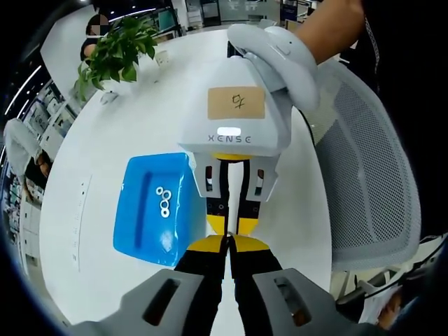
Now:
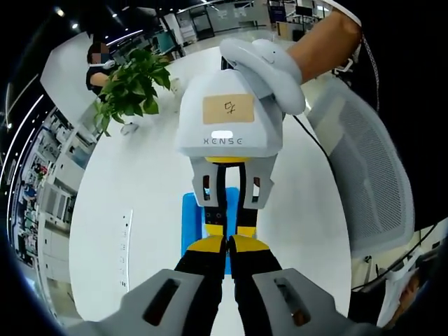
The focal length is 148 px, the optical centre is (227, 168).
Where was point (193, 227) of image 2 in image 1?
[137, 201]
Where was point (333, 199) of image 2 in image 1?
[317, 193]
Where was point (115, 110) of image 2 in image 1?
[95, 76]
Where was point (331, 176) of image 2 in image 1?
[317, 164]
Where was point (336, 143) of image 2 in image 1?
[327, 128]
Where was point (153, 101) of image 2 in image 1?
[132, 67]
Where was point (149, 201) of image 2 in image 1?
[106, 169]
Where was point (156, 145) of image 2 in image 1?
[127, 112]
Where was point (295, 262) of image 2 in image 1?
hidden
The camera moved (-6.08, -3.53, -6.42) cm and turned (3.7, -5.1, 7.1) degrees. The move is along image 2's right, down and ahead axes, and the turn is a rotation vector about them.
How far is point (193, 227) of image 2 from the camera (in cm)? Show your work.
In image 1: (137, 201)
Lens distortion: too large to triangulate
Depth ≈ 30.8 cm
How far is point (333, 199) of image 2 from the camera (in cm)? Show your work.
In image 1: (317, 193)
Lens distortion: too large to triangulate
Depth ≈ 27.4 cm
